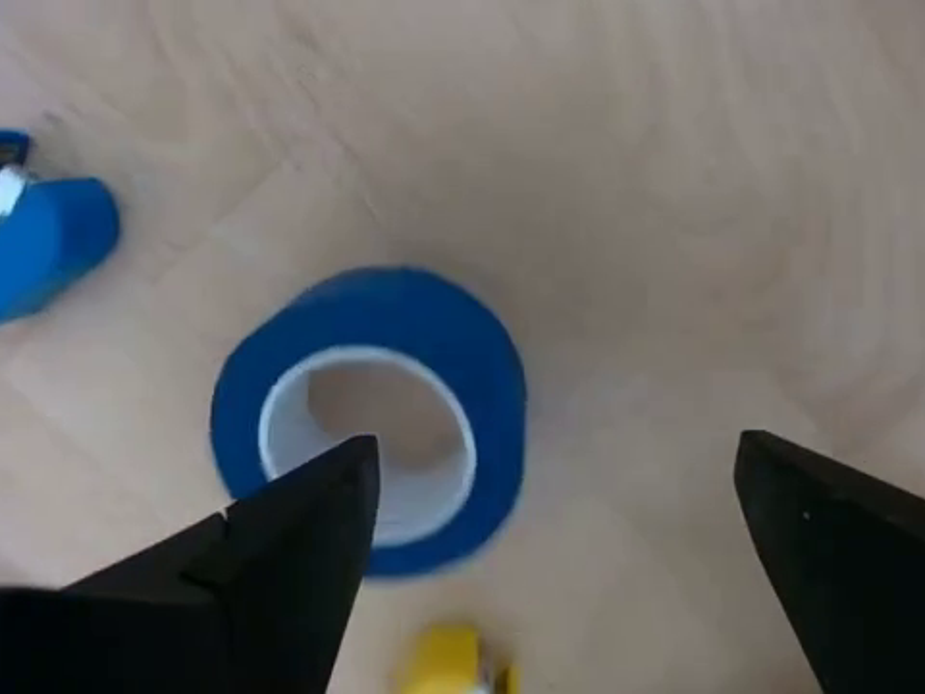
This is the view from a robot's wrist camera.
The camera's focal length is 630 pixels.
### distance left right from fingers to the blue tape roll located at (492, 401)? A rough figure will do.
Left: 1 centimeter.

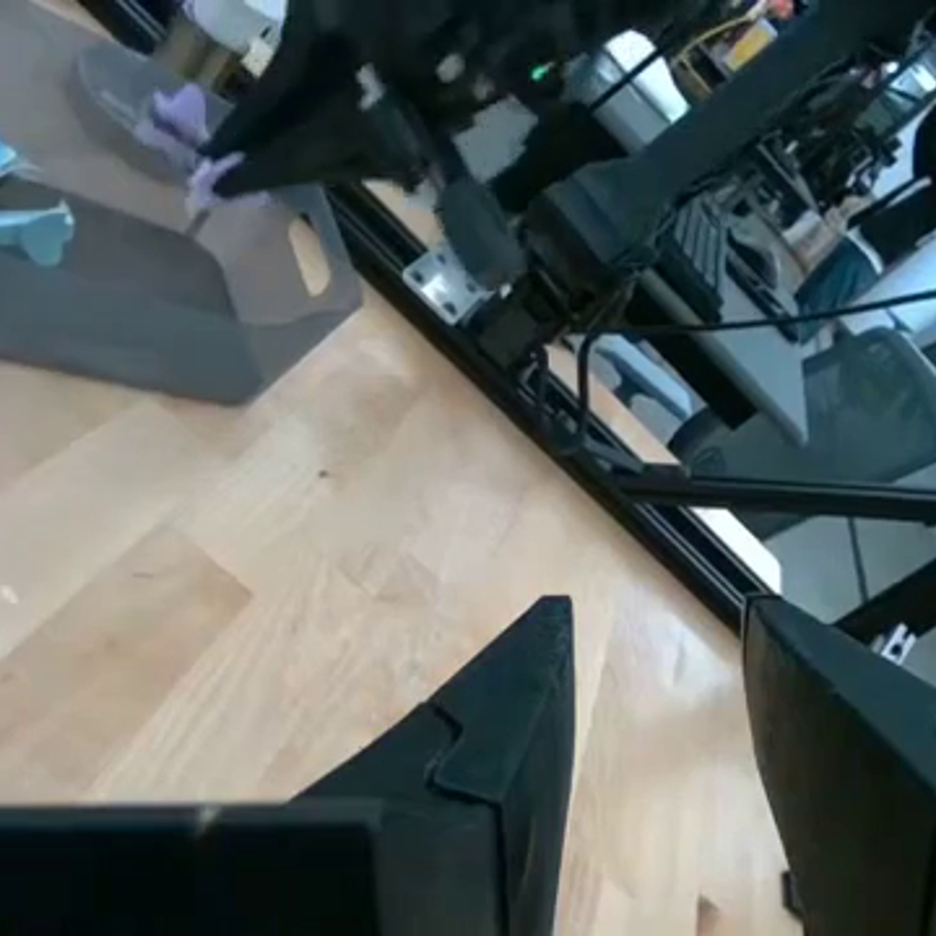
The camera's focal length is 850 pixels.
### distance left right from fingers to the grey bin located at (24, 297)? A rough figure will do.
Left: 22 centimeters.

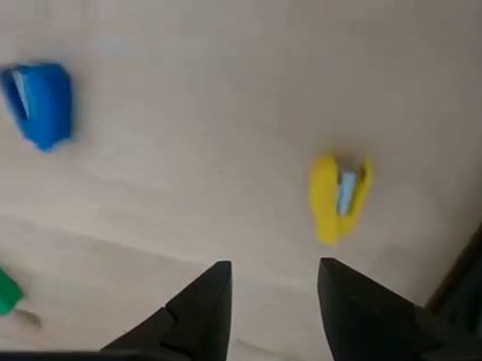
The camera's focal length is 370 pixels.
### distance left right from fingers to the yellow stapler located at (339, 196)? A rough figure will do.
Right: 3 centimeters.

